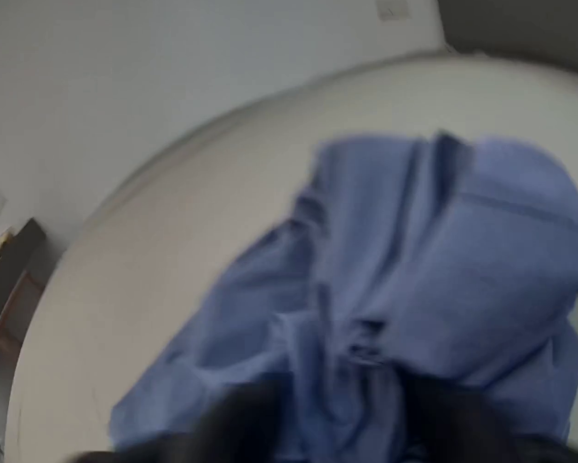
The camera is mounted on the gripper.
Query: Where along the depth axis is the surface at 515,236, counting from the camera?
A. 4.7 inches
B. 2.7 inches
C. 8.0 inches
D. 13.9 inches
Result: B. 2.7 inches
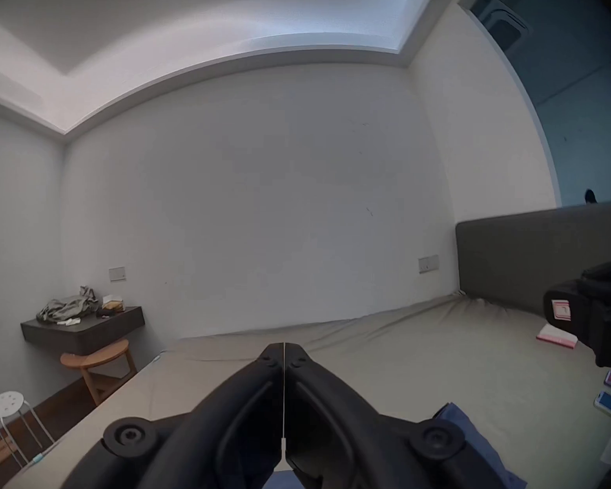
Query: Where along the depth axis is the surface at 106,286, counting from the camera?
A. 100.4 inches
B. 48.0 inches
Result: B. 48.0 inches
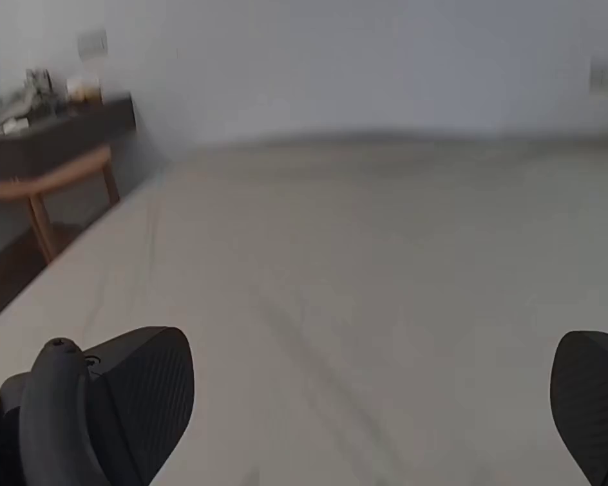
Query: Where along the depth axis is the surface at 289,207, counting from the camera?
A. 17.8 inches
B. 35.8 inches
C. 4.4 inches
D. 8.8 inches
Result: B. 35.8 inches
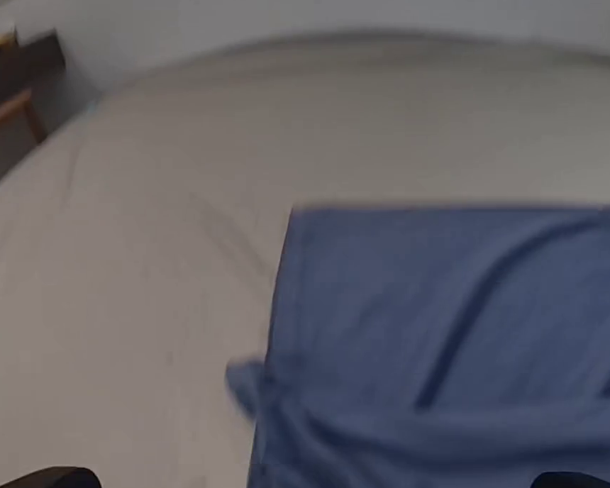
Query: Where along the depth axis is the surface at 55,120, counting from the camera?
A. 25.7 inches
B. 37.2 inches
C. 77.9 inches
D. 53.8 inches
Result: D. 53.8 inches
